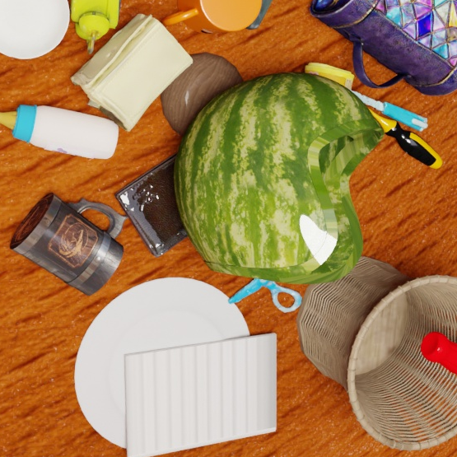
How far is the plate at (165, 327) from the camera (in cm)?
100.6
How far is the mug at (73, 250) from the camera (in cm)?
91.1
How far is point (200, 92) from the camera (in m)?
0.955
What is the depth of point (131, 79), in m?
0.845
